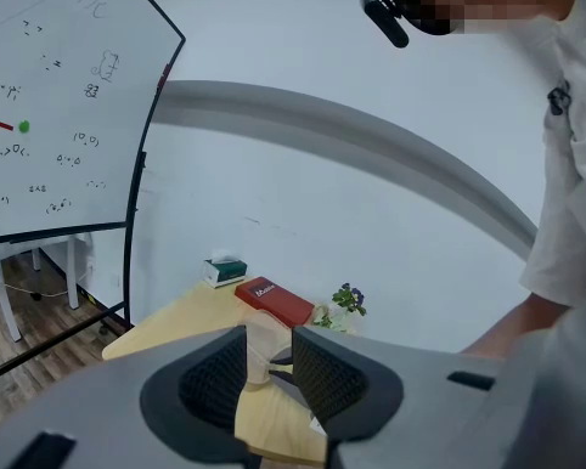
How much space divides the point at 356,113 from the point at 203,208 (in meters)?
0.71

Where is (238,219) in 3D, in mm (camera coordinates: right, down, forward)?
(-227, -66, 748)

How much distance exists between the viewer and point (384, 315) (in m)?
0.79

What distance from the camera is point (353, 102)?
0.54 m

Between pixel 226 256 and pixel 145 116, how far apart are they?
2.138 feet

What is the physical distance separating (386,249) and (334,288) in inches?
10.74

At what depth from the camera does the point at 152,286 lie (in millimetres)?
798

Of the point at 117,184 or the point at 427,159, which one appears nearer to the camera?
the point at 117,184

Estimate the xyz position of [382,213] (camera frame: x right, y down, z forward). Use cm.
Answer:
(37.0, -8.8, 73.4)

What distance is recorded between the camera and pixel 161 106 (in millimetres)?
678

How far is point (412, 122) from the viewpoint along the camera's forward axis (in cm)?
54.5

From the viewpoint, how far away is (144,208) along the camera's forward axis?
0.75 metres

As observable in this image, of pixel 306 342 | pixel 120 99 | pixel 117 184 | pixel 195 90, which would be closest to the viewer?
pixel 306 342

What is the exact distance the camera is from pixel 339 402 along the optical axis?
6.6 cm

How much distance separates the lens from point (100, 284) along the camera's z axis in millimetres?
790

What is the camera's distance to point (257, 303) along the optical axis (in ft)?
1.82

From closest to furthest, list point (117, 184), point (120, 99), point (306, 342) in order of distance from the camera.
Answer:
1. point (306, 342)
2. point (120, 99)
3. point (117, 184)

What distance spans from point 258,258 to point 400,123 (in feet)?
2.45

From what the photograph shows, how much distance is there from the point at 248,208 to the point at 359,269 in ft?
1.75

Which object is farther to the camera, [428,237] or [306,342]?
[428,237]

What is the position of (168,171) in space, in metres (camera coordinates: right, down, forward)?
(-0.582, -0.307, 0.724)

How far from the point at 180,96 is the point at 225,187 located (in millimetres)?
535
